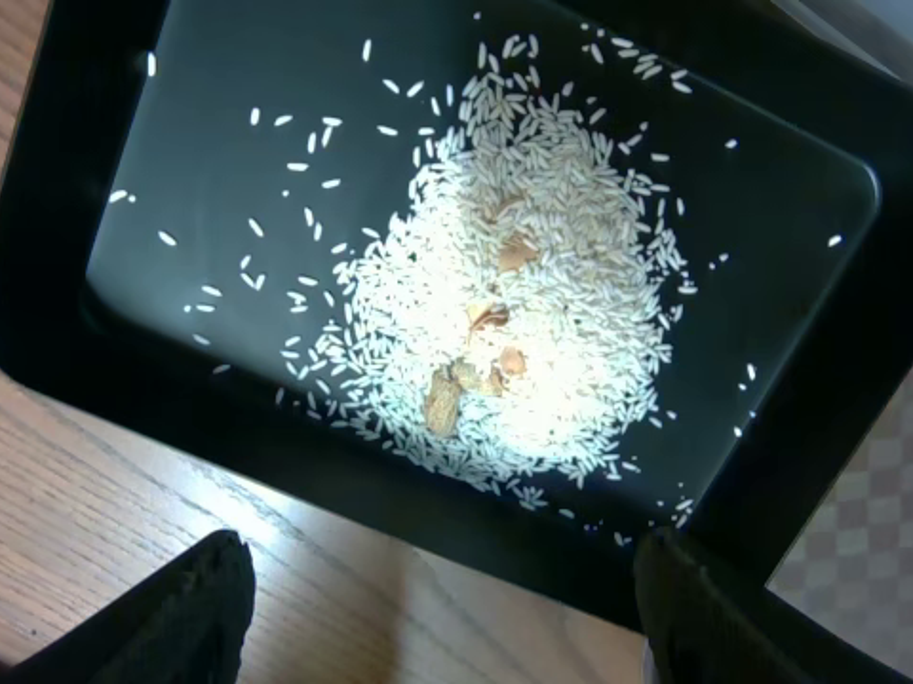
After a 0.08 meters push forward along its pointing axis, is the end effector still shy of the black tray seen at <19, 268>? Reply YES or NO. YES
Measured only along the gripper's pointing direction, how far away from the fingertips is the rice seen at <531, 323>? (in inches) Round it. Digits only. 5
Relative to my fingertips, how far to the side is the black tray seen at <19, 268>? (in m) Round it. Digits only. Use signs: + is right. -0.13
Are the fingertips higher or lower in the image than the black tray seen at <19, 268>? lower
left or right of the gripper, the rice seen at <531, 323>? right
